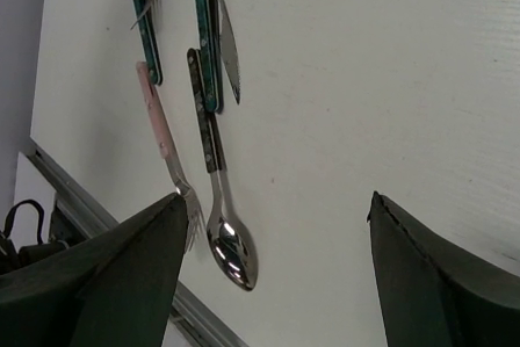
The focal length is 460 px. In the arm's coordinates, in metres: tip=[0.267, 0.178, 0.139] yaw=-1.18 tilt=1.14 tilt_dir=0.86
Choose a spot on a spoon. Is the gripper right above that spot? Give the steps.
Spoon: pixel (233, 258)
Spot straight below the gripper: (454, 194)
Error right in the image: about -0.178 m
Error up in the image: about -0.055 m
Image right, in the arm's axes = (cos(yaw), sin(yaw)) = (cos(-1.18), sin(-1.18)) = (0.381, -0.925)
Image up, in the arm's axes = (-sin(yaw), cos(yaw)) = (0.925, 0.381)
Move = error right * image right + error up * image up = -0.178 * (0.381, -0.925) + (-0.055) * (0.925, 0.381) = (-0.119, 0.144) m
Target = tip + move = (0.267, 0.178) + (-0.119, 0.144) = (0.148, 0.322) m
Distance to move = sqrt((-0.119)^2 + 0.144^2) = 0.187 m
Lined up (within 0.02 m)? 0.187 >= 0.02, so no
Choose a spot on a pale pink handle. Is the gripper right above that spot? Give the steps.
Pale pink handle: pixel (164, 138)
Spot straight below the gripper: (454, 194)
Error right in the image: about -0.282 m
Error up in the image: about 0.045 m
Image right, in the arm's axes = (cos(yaw), sin(yaw)) = (cos(-1.18), sin(-1.18)) = (0.381, -0.925)
Image up, in the arm's axes = (-sin(yaw), cos(yaw)) = (0.925, 0.381)
Move = error right * image right + error up * image up = -0.282 * (0.381, -0.925) + 0.045 * (0.925, 0.381) = (-0.066, 0.278) m
Target = tip + move = (0.267, 0.178) + (-0.066, 0.278) = (0.201, 0.456) m
Distance to move = sqrt((-0.066)^2 + 0.278^2) = 0.286 m
Lined up (within 0.02 m)? 0.286 >= 0.02, so no
